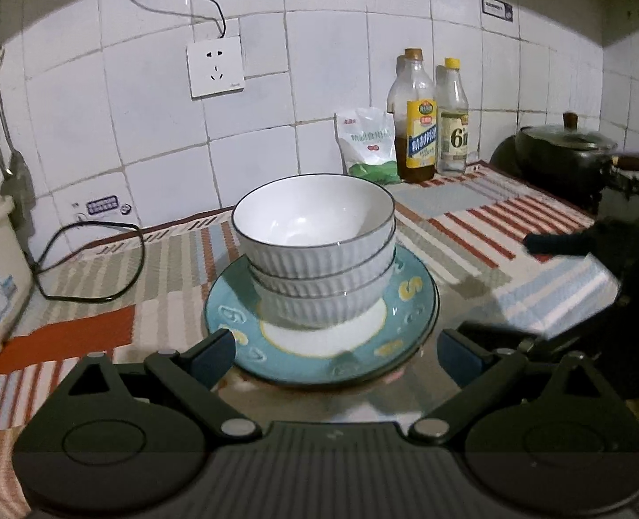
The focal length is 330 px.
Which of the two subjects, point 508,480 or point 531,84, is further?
point 531,84

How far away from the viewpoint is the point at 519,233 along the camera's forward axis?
427mm

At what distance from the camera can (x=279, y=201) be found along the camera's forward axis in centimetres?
27.9

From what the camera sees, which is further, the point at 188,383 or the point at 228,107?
the point at 228,107

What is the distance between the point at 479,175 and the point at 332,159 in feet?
1.074

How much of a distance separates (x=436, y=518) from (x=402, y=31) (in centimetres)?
68.4

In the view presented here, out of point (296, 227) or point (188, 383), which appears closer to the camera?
point (188, 383)

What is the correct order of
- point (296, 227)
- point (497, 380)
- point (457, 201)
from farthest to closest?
point (457, 201) > point (296, 227) > point (497, 380)

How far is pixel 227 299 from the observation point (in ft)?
0.973

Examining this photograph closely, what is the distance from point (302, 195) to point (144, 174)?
0.352 m

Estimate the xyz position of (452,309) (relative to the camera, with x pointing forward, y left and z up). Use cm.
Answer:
(31.2, -13.5, -5.1)

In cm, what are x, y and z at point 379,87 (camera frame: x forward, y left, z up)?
(55.5, -11.0, 32.6)

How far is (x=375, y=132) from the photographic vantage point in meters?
0.573

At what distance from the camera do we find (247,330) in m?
0.279

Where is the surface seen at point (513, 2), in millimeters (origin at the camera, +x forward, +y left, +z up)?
(525, -481, 648)

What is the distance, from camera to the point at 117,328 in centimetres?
32.7

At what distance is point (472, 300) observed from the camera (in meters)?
0.321

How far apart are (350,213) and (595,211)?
700mm

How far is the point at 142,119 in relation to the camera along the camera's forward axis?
43.9 centimetres

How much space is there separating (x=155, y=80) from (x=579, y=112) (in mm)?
1246

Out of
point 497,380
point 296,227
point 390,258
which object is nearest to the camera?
point 497,380

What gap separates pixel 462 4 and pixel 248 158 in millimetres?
574

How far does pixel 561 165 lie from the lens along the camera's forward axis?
1.749 feet
